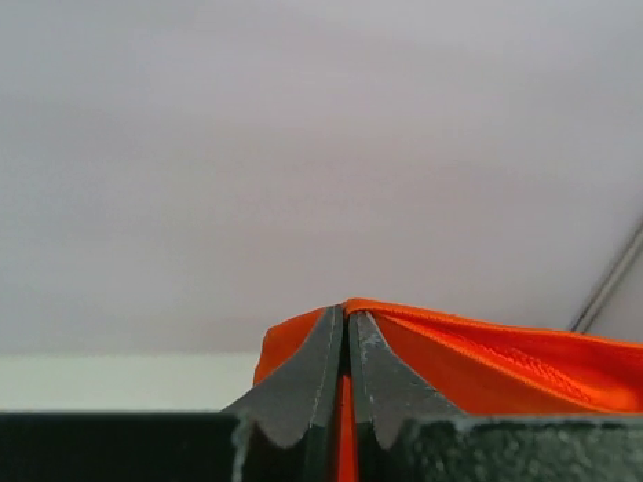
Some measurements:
Q: How far from the camera would you say the spot at pixel (536, 280) is, in mm? Reply in plain English.
A: Roughly 993 mm from the viewpoint.
Q: What is the depth value of the spot at pixel (327, 153), in mm? Reply in plain English.
A: About 723 mm from the camera.
Q: What distance separates the spot at pixel (152, 431) from the spot at pixel (394, 387), in mm? Reply in plain English.
A: Approximately 60 mm.
